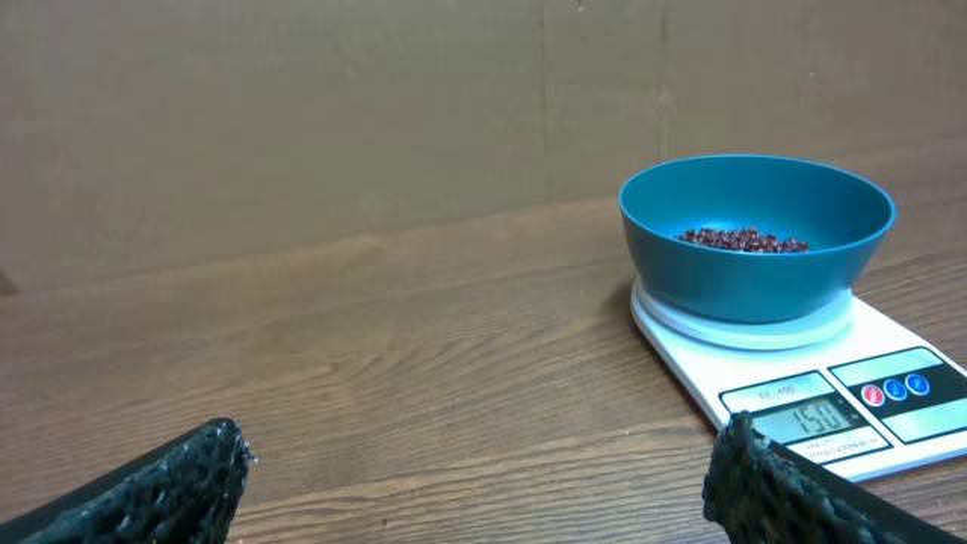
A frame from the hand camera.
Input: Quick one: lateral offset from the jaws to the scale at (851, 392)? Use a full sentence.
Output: To be in line with the scale, the fingertips should slide 8.4 inches right.
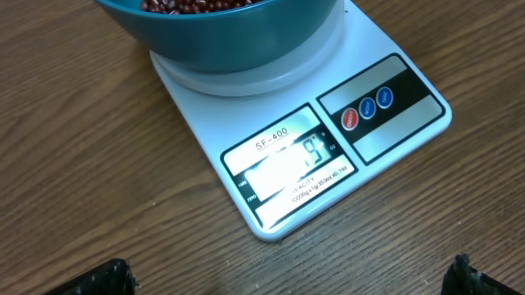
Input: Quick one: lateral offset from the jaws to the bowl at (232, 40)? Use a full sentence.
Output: To be in line with the bowl, the fingertips should slide 1.1 inches left.
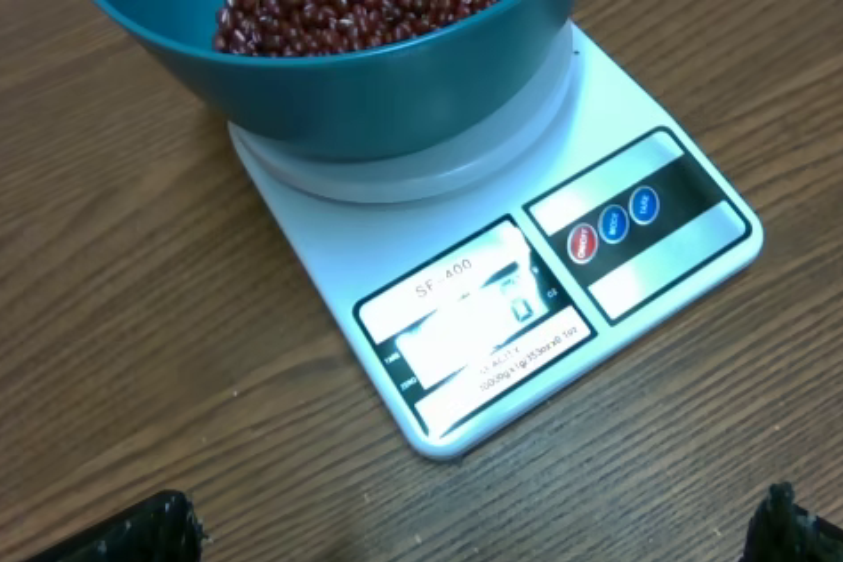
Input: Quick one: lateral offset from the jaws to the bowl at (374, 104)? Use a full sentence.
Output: To be in line with the bowl, the fingertips should slide 1.1 inches left.
